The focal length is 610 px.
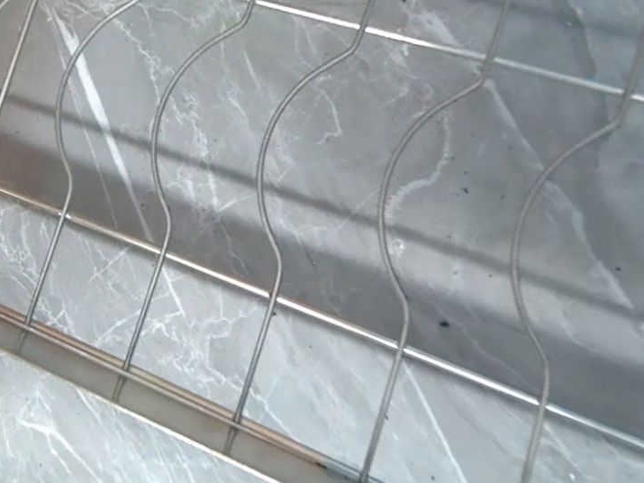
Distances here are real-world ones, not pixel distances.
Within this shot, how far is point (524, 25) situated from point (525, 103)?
0.03 meters

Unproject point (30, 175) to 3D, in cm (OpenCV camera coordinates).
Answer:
(-12.5, -2.6, 24.4)

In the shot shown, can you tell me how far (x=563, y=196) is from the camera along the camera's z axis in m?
0.22

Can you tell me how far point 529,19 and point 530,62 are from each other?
0.01m

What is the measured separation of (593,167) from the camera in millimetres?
218

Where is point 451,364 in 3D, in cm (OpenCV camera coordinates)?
(4.2, 3.8, 21.6)

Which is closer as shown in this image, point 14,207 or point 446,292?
point 446,292

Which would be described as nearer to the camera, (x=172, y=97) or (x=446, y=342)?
(x=446, y=342)

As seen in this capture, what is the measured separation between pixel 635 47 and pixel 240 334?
0.550 feet

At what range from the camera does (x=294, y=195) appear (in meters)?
0.23

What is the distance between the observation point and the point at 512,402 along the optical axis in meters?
0.21

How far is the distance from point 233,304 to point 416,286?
0.07m

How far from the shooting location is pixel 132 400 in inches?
8.75

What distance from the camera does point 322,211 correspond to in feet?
0.75

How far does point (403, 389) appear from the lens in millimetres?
217

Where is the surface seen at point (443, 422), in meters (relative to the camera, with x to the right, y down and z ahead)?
(0.039, 0.056, 0.214)

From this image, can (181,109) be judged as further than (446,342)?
Yes

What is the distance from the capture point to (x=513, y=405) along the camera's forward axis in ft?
0.69

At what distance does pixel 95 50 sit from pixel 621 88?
7.97 inches

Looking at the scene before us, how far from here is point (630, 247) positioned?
21.3 cm
